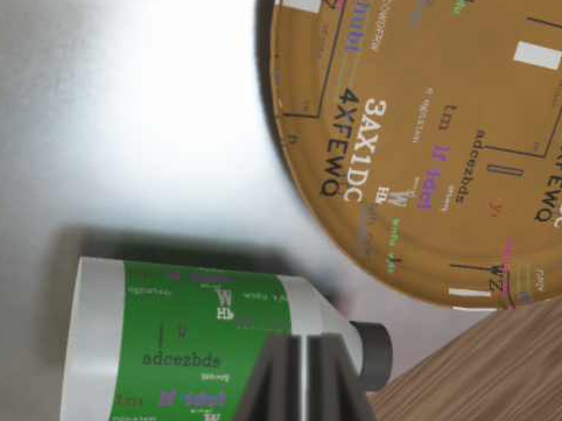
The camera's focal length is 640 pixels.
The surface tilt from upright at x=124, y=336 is 53°.
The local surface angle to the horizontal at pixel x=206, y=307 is 60°.
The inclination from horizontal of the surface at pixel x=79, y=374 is 11°.
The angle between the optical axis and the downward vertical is 26°.
